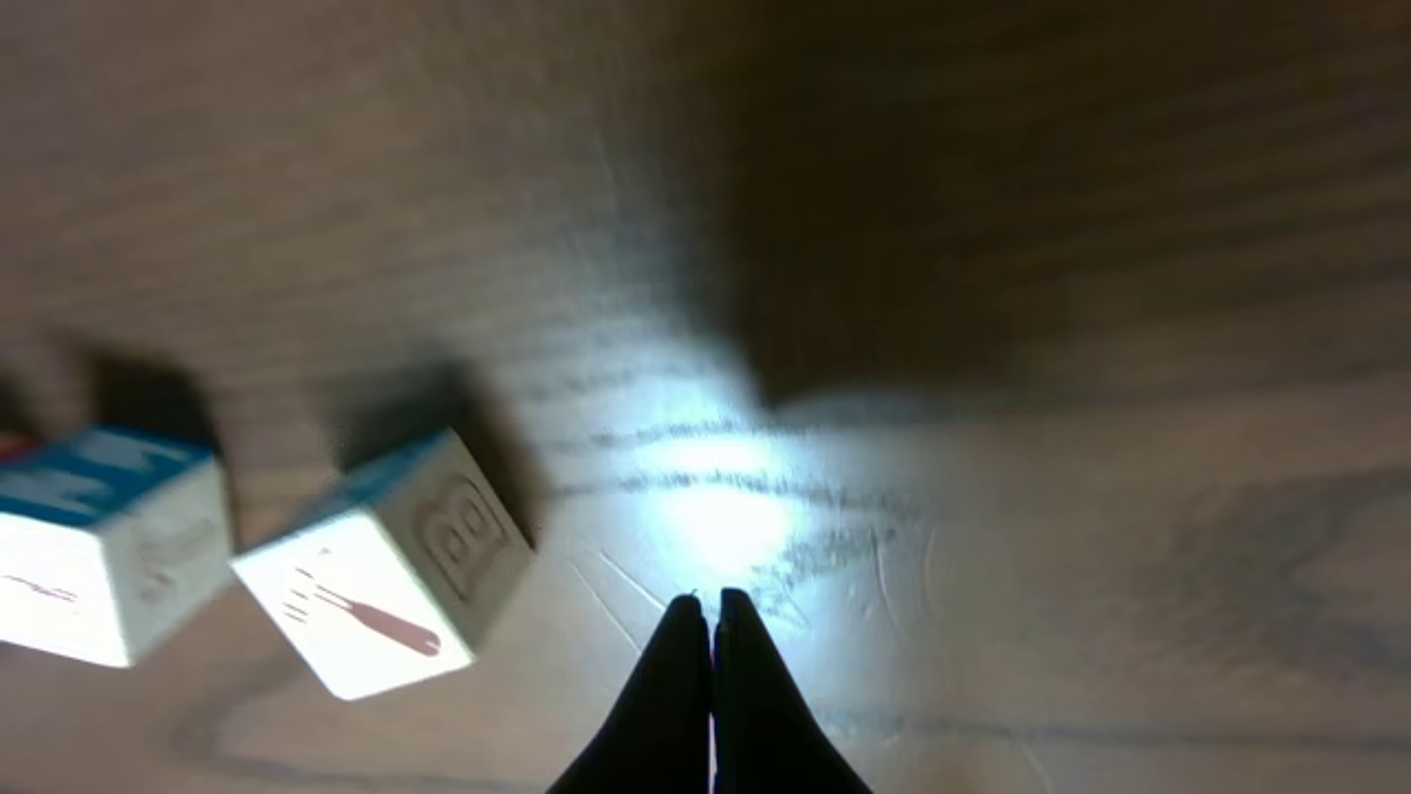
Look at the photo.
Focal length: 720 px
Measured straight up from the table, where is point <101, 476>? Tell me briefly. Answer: Measured up from the table, point <101, 476> is at 1.6 centimetres.
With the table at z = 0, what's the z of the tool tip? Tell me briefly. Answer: The tool tip's height over the table is 3.6 centimetres.
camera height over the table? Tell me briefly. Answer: The camera is 10.9 centimetres above the table.
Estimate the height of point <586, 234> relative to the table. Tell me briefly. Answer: Relative to the table, the height of point <586, 234> is 0.0 centimetres.
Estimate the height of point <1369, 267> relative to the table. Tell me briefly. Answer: Relative to the table, the height of point <1369, 267> is 0.0 centimetres.
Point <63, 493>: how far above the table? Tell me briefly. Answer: Relative to the table, the height of point <63, 493> is 2.2 centimetres.
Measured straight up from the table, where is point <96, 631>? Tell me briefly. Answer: Point <96, 631> is 3.0 centimetres above the table.
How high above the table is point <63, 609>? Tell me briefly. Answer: Point <63, 609> is 3.0 centimetres above the table.
